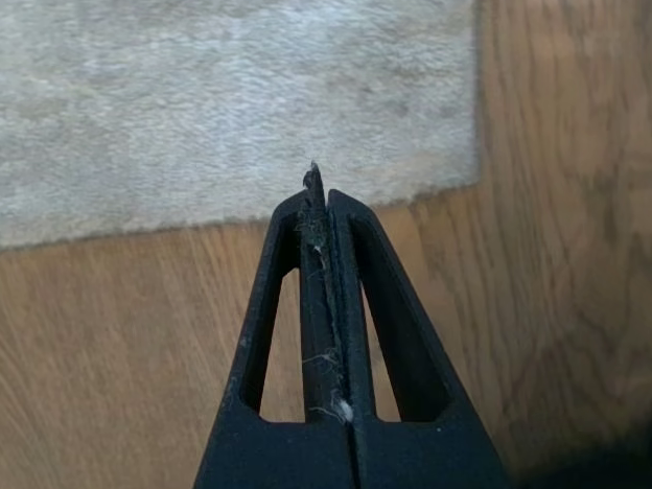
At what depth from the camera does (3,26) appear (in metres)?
0.405

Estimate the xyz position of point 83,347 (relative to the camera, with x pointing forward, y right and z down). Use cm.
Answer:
(51.1, -19.1, 8.1)

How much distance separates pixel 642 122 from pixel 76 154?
37.6 centimetres

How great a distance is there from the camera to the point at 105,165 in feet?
1.459

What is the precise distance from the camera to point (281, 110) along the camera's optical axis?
1.390ft

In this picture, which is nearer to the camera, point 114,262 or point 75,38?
point 75,38

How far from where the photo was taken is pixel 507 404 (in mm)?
554

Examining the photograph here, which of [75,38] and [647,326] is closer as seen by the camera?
[75,38]

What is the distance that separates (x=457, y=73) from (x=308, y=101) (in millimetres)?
95

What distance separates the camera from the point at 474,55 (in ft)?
1.433

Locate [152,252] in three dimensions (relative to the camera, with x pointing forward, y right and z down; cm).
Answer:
(48.3, -12.8, 0.6)

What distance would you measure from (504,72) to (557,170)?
79mm

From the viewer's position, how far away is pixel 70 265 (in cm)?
48.3

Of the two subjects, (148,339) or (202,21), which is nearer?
(202,21)

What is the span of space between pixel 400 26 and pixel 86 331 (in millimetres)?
318

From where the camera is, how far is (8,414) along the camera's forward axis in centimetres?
53.5

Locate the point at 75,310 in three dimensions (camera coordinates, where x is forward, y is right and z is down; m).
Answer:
(0.498, -0.191, 0.051)

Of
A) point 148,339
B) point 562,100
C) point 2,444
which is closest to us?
point 562,100

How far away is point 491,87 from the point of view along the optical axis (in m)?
0.451

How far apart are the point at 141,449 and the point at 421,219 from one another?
0.300m

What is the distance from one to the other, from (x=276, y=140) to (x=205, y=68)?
64mm

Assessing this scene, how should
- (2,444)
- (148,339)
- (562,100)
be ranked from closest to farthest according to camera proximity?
(562,100) → (148,339) → (2,444)

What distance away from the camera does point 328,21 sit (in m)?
0.405
